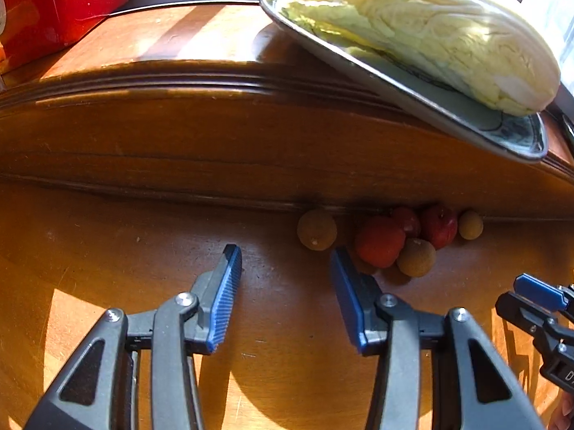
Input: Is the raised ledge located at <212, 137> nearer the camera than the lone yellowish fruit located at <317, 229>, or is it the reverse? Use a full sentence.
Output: For the raised ledge located at <212, 137> versus the lone yellowish fruit located at <317, 229>, closer to the camera is the raised ledge.
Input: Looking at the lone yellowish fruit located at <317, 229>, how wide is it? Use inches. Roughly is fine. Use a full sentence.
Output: The lone yellowish fruit located at <317, 229> is approximately 1 in in width.
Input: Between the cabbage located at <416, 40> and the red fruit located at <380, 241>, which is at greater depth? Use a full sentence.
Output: Of the cabbage located at <416, 40> and the red fruit located at <380, 241>, the one farther from the camera is the red fruit.
